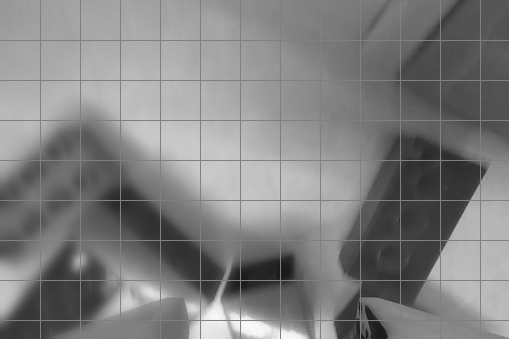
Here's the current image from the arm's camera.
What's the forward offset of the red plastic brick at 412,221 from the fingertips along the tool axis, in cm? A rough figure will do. 5
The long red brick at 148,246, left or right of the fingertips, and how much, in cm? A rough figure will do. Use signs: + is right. -5
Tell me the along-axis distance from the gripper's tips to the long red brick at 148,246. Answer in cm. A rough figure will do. 5
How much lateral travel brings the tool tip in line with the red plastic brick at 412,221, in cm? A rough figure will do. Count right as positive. 6
